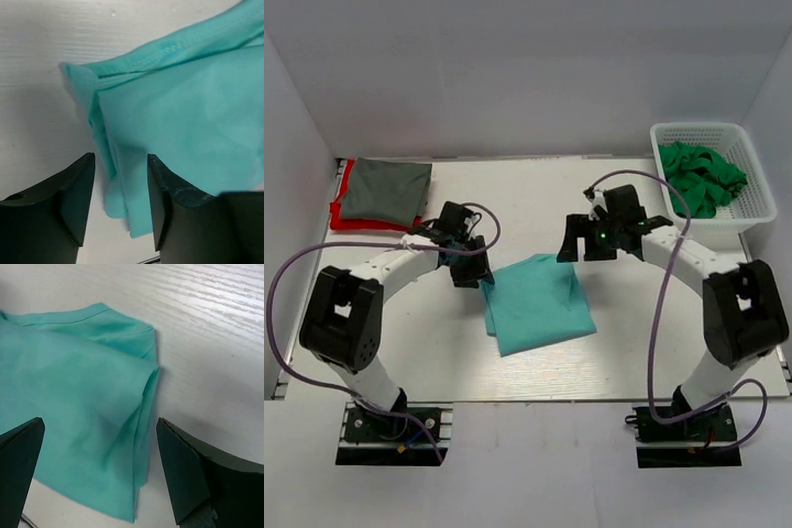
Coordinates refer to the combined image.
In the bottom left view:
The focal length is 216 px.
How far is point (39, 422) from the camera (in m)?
0.14
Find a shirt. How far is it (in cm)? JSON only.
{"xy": [65, 401], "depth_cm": 24.1}
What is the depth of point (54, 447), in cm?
26.7
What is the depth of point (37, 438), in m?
0.14
